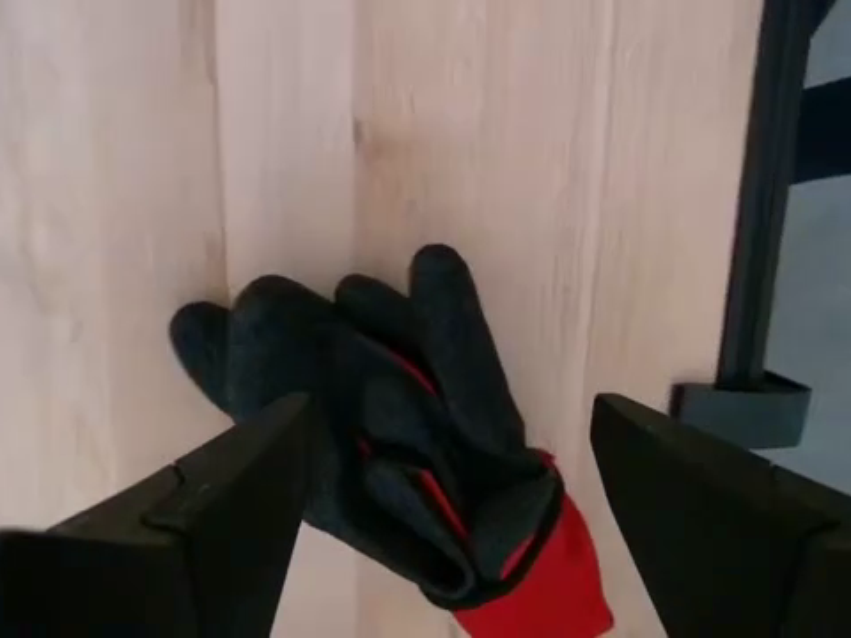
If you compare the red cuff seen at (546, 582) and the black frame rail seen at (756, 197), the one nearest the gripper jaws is the red cuff.
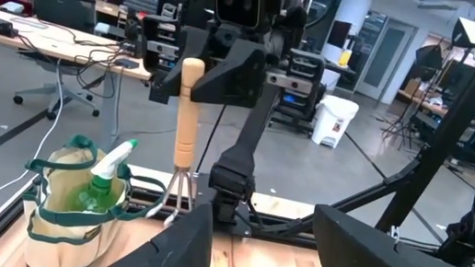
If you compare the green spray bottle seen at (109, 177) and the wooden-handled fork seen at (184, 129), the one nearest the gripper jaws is the wooden-handled fork.
